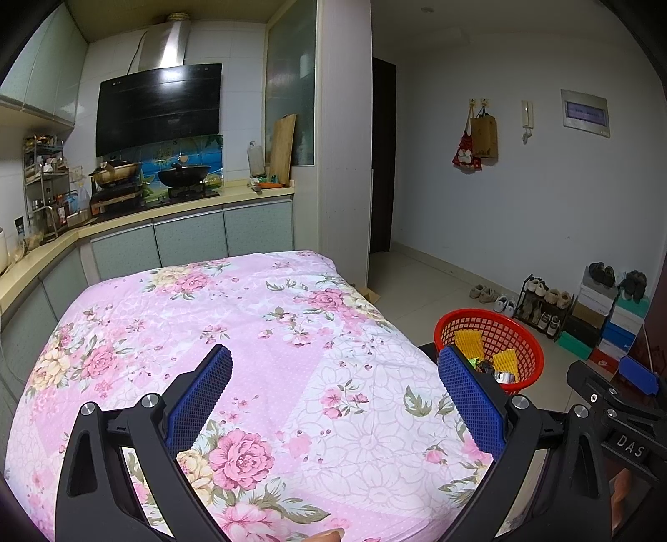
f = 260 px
Give the depth of the spot at pixel (182, 212) relative to the camera. 41.4 in
Can you estimate how far the spot at pixel (179, 132) is from the spot at pixel (525, 231)? 96.7 in
Which lies at the greater depth: the spot at pixel (196, 276) or the spot at pixel (158, 381)? the spot at pixel (196, 276)
